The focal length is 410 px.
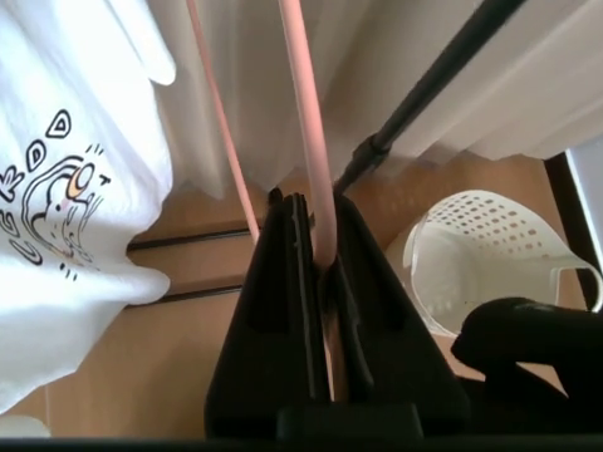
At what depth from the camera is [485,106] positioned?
3.141ft

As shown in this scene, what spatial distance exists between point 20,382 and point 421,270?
1122mm

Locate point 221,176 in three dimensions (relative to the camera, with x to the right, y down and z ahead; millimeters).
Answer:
(-203, -127, 1041)

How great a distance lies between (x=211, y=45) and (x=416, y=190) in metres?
0.938

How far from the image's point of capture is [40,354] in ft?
1.386

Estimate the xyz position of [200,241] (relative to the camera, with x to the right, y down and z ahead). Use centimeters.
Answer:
(-29.8, 4.6, 120.2)

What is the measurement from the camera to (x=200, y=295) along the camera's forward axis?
1.164 meters

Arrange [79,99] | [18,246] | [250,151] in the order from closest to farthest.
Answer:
[18,246] → [79,99] → [250,151]

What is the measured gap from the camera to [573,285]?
1.391 m

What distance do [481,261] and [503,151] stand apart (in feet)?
1.237

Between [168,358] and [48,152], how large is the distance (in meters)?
0.857

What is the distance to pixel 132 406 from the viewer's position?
3.522 ft

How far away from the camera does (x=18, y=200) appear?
38.0 cm

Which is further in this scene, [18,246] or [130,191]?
[130,191]

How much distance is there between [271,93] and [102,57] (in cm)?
35.5

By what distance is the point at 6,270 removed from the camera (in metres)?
0.327

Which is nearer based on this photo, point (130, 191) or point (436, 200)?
point (130, 191)

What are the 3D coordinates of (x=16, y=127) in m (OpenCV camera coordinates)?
(-0.241, -0.084, 0.334)

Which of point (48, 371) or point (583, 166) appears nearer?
point (48, 371)

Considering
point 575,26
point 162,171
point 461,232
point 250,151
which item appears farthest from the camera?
point 461,232

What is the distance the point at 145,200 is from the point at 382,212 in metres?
0.791

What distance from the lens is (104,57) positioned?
0.429m

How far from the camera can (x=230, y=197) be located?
4.092ft
